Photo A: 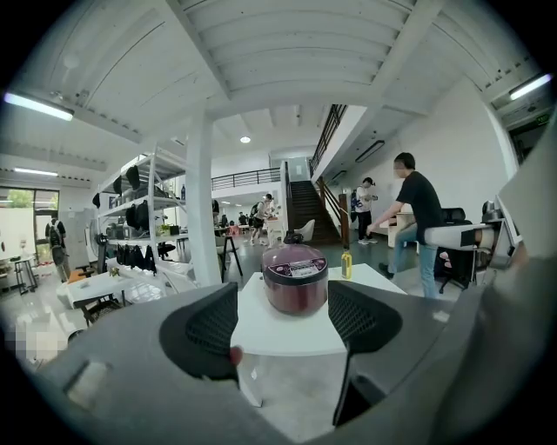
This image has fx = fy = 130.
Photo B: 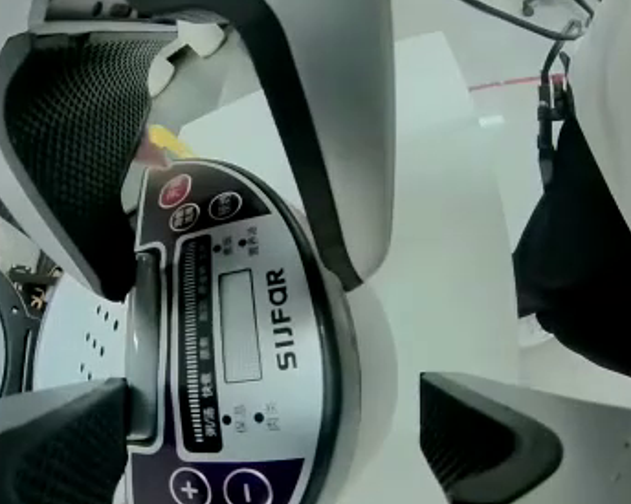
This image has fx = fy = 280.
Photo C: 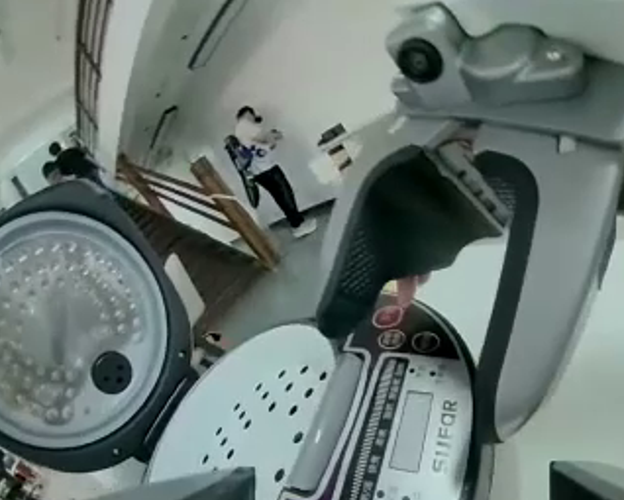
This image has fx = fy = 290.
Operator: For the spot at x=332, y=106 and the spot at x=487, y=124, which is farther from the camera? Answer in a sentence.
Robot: Of the spot at x=332, y=106 and the spot at x=487, y=124, the one sitting further away is the spot at x=332, y=106.
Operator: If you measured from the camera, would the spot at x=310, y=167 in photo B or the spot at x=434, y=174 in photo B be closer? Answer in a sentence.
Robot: Between the spot at x=310, y=167 in photo B and the spot at x=434, y=174 in photo B, the lens is nearest to the spot at x=310, y=167 in photo B.
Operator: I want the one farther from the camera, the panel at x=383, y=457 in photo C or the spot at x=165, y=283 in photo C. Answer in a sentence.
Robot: Comparing the panel at x=383, y=457 in photo C with the spot at x=165, y=283 in photo C, the object at greater depth is the spot at x=165, y=283 in photo C.
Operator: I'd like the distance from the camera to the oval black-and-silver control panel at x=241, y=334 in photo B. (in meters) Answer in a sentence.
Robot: The oval black-and-silver control panel at x=241, y=334 in photo B is at a depth of 0.09 metres.
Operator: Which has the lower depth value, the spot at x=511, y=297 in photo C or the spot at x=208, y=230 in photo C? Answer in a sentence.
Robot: Of the spot at x=511, y=297 in photo C and the spot at x=208, y=230 in photo C, nearest the camera position is the spot at x=511, y=297 in photo C.
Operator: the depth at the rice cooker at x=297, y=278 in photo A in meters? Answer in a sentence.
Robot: The camera sees the rice cooker at x=297, y=278 in photo A at a depth of 0.37 metres.
